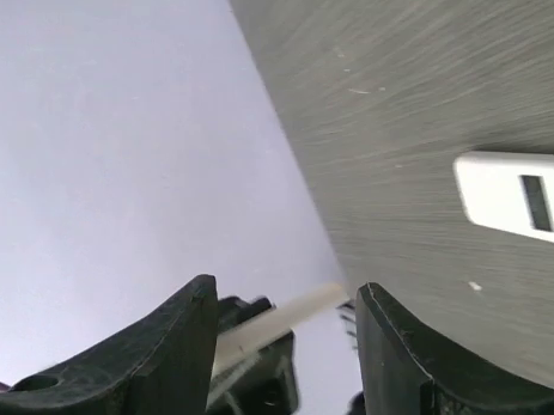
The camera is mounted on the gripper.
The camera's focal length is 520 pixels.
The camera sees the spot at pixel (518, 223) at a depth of 32.7 cm.
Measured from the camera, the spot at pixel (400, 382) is 8.3 cm away.
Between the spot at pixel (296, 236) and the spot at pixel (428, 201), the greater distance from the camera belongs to the spot at pixel (296, 236).
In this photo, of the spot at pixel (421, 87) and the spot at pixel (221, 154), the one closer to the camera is the spot at pixel (421, 87).
